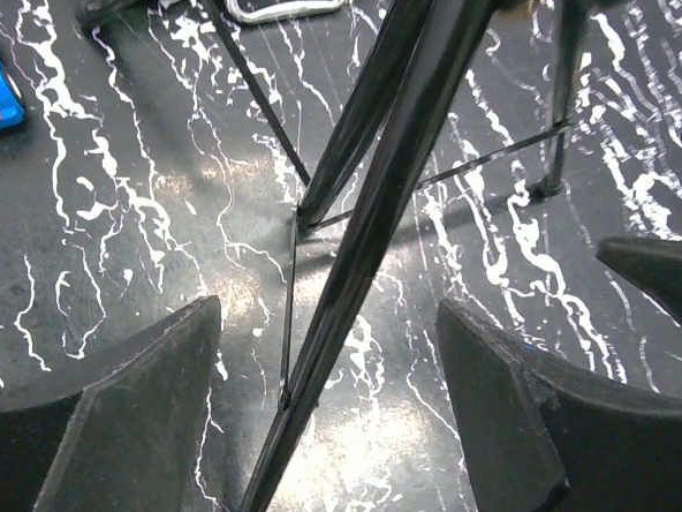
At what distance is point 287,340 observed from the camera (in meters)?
0.300

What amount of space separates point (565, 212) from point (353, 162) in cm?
25.1

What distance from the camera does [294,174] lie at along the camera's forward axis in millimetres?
331

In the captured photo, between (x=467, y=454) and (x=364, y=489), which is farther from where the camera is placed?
(x=364, y=489)

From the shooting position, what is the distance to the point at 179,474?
11.2 centimetres

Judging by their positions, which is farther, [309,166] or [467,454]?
[309,166]

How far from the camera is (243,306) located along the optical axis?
0.300 metres

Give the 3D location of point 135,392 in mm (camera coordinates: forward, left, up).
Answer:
(86, 40, -26)

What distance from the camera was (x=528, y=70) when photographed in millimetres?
413

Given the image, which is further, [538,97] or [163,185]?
[538,97]

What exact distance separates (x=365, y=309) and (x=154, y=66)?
9.20 inches

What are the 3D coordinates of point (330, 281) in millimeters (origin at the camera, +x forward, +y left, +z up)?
(139, 3, -8)

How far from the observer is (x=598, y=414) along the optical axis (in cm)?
6.2

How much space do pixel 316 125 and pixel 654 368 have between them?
337 millimetres

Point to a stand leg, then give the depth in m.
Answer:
(371, 205), 0.119 m

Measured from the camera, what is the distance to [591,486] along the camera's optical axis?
0.211 feet

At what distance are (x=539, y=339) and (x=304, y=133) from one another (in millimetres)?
240

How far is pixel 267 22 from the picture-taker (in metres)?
0.357
